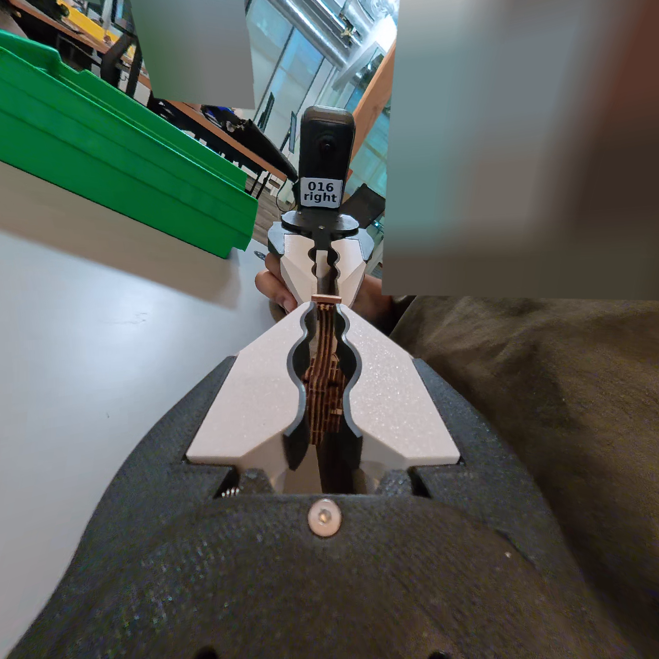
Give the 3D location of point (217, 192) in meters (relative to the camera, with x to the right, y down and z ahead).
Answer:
(-0.144, -0.176, 0.354)

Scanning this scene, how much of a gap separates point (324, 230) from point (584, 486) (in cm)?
23.7

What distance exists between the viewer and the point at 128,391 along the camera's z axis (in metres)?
0.18

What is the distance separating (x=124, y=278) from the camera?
0.850ft

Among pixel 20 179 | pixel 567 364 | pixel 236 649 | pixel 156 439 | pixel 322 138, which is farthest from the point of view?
pixel 20 179

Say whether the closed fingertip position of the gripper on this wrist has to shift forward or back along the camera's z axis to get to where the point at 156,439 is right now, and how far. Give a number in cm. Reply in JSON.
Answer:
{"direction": "back", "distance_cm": 8.5}

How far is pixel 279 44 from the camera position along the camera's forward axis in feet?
16.38

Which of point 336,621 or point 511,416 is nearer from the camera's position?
point 336,621

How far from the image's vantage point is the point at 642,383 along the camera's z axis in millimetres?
139

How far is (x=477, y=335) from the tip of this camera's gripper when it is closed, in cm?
14.8

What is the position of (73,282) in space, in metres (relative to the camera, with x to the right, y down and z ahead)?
(-0.205, -0.038, 0.222)

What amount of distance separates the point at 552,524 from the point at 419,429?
29 mm

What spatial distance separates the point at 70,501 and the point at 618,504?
246 millimetres

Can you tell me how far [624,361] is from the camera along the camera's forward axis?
148 millimetres

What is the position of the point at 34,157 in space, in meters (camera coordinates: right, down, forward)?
(-0.312, -0.182, 0.293)

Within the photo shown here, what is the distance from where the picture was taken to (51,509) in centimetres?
11.9

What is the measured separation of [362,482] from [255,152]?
1707mm

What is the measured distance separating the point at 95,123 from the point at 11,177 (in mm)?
100

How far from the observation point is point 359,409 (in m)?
0.08

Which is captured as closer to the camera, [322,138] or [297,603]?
[297,603]

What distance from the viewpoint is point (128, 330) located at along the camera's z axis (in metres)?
0.21

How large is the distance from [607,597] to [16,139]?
55.7cm

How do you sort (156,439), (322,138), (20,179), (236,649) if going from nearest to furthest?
(236,649) → (156,439) → (322,138) → (20,179)

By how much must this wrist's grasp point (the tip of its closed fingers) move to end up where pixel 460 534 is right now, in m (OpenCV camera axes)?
(0.023, 0.050, -0.105)

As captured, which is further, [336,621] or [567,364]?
[567,364]

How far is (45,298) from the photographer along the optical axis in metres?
0.20

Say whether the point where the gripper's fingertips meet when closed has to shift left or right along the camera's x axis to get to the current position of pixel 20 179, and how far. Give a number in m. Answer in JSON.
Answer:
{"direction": "left", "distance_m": 0.318}
